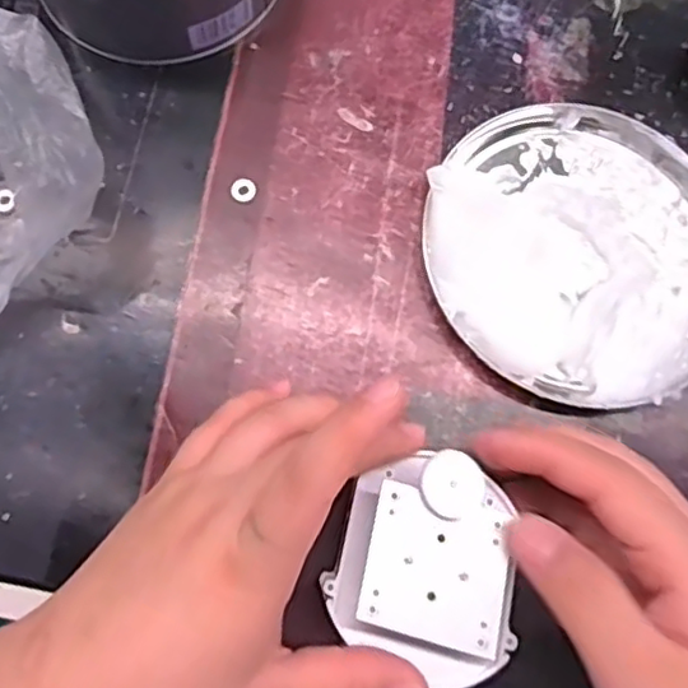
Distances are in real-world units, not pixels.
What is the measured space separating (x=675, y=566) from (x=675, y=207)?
0.160 metres

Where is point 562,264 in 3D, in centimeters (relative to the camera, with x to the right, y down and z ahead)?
(9.1, -3.6, 31.3)

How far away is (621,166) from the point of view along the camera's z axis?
0.329 meters

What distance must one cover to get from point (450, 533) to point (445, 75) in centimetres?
20.0

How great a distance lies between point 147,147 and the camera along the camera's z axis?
31.3 centimetres

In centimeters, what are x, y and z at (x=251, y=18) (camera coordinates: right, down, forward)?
(-4.4, -15.6, 31.9)

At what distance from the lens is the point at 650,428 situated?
1.018ft

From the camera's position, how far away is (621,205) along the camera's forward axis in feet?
1.068

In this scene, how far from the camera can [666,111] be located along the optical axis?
33.4 centimetres

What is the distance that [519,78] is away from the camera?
1.090ft

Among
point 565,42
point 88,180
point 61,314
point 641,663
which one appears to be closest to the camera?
point 641,663

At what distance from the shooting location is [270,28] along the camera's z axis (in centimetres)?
32.5

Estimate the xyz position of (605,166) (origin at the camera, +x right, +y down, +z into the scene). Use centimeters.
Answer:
(11.8, -8.3, 32.8)

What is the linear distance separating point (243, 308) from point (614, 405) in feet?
0.491

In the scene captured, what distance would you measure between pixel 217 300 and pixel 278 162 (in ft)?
0.224

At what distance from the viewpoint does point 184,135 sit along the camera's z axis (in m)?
0.314

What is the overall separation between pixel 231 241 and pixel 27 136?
4.00 inches

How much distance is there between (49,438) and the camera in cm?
29.3

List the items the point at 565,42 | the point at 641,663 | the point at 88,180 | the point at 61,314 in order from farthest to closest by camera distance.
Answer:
the point at 565,42, the point at 61,314, the point at 88,180, the point at 641,663

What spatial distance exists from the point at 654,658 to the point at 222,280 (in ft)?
0.624

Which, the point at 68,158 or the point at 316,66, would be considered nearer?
the point at 68,158

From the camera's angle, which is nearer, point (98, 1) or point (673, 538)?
point (673, 538)

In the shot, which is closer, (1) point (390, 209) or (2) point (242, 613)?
(2) point (242, 613)
